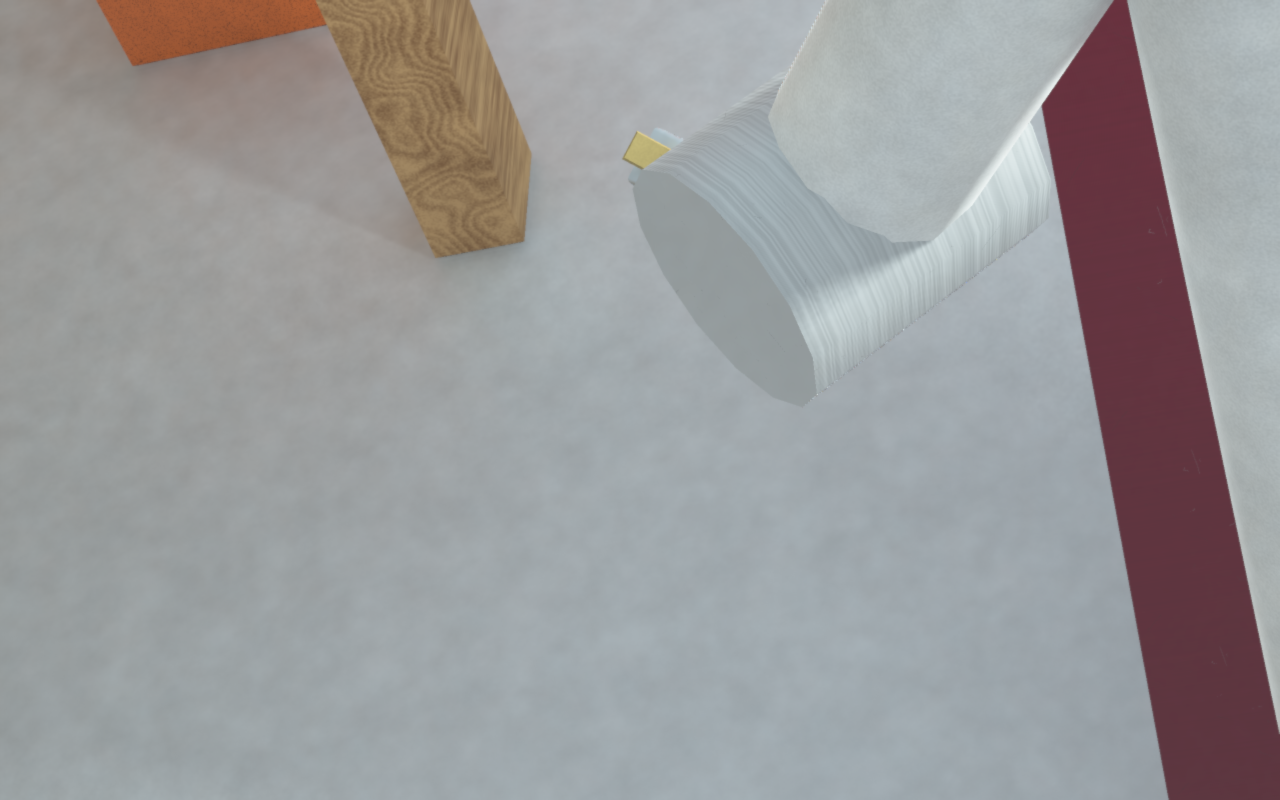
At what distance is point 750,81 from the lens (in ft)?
8.145

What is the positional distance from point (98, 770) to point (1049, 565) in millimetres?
887

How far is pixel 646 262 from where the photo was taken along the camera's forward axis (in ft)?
7.636

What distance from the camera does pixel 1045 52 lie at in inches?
19.81

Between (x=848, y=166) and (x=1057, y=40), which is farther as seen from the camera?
(x=848, y=166)

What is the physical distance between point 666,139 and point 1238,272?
30.8 cm

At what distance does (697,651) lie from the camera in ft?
6.451

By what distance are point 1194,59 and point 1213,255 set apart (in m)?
0.059

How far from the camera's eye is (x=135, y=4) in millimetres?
2761

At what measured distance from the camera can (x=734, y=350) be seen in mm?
609

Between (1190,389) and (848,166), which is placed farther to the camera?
(1190,389)

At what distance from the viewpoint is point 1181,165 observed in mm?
504

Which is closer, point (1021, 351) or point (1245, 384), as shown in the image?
point (1245, 384)

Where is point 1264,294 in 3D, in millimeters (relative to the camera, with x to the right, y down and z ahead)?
(144, -24, 515)

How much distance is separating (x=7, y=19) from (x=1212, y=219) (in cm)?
271.6

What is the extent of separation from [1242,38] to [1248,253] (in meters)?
0.062

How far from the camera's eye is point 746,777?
1.864 metres

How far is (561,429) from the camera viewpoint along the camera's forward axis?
86.47 inches

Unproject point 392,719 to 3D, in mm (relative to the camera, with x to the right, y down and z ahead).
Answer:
(-223, 287, 2007)

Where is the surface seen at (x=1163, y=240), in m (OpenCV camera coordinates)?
(0.264, -0.081, 1.127)

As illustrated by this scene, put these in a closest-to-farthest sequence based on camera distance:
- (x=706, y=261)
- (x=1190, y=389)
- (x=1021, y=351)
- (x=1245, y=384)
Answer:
(x=1245, y=384), (x=706, y=261), (x=1190, y=389), (x=1021, y=351)

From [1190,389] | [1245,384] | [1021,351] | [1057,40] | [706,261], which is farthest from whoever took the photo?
[1021,351]

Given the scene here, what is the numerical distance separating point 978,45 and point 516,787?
1.492 meters
